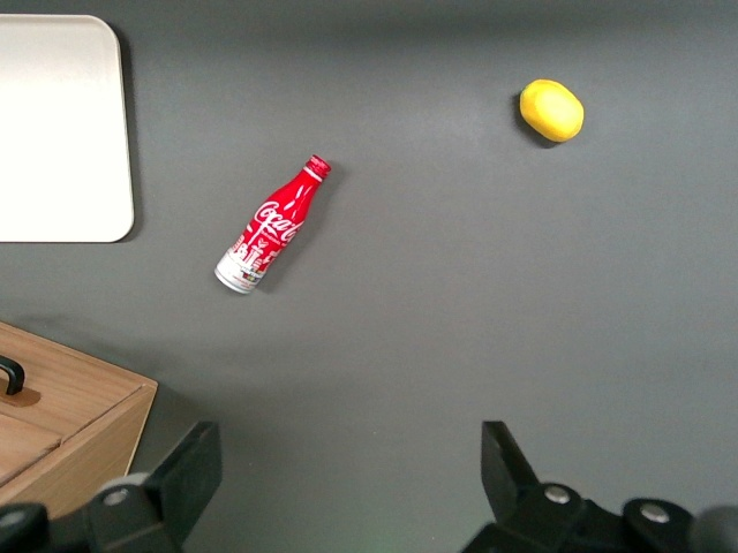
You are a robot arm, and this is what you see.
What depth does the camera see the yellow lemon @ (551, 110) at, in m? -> 0.524 m.
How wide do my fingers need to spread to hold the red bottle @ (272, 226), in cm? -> 5.4 cm.
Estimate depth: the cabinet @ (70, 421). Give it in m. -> 0.470 m.
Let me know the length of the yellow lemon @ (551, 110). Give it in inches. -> 3.4 in.
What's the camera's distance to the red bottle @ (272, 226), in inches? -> 21.1 in.
